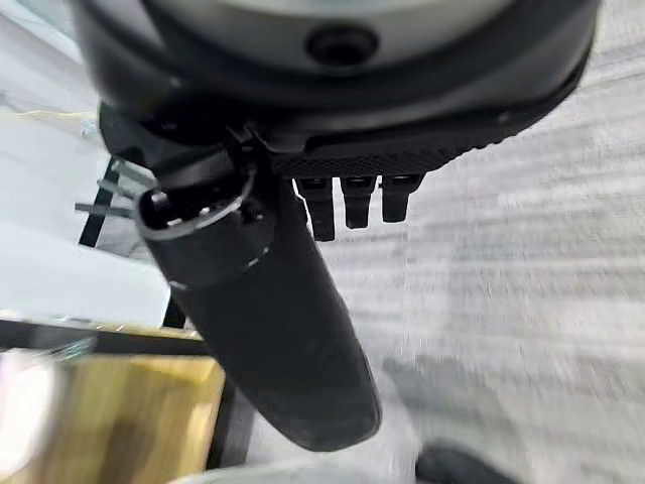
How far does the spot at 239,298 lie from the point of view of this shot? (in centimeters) 6.8 centimeters.
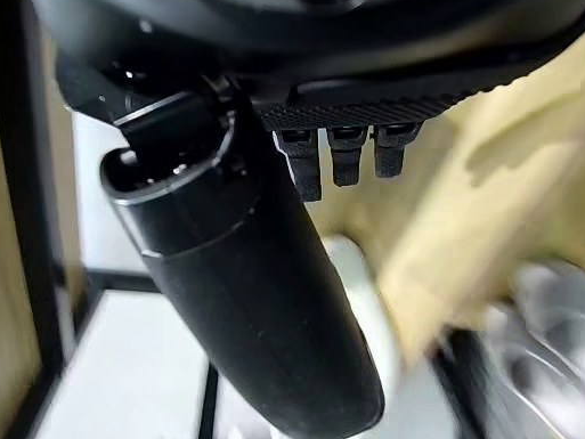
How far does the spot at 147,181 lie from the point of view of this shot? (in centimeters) 6.3 centimeters.
